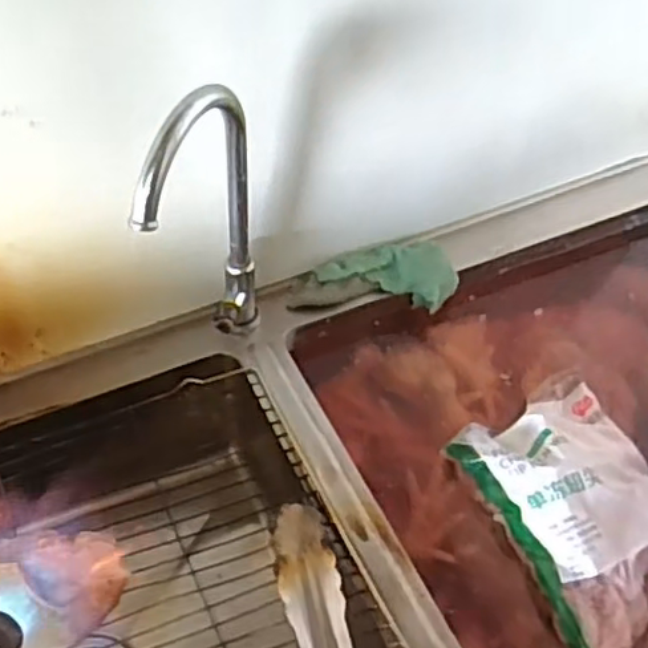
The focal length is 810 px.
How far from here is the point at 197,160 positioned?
74.1 cm

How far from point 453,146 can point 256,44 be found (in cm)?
26.8

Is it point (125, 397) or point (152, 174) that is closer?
point (152, 174)

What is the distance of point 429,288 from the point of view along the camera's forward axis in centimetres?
89.1

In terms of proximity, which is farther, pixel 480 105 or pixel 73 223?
pixel 480 105

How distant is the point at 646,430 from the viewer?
90.6 cm

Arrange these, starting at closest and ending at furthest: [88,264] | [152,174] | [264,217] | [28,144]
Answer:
[152,174] < [28,144] < [88,264] < [264,217]

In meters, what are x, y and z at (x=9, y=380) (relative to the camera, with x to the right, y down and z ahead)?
(-0.326, 0.058, 0.806)

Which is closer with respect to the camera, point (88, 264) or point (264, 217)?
point (88, 264)

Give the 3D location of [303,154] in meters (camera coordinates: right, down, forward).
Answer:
(-0.022, -0.160, 0.787)

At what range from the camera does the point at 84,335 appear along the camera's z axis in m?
0.805

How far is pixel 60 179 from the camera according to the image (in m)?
0.669

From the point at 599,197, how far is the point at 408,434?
37.4 centimetres

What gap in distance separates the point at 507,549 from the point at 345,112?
42.9 centimetres

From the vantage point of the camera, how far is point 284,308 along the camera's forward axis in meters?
0.866

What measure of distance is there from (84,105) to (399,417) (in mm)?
465

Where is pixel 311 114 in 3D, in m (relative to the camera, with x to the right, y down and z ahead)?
(-0.014, -0.191, 0.760)

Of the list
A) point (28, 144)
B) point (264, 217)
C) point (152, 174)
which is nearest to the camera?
point (152, 174)

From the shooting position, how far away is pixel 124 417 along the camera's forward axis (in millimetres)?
759

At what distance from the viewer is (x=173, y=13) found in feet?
2.063

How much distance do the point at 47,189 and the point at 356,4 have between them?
30.7 cm

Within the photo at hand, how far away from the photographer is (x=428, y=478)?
0.863 meters
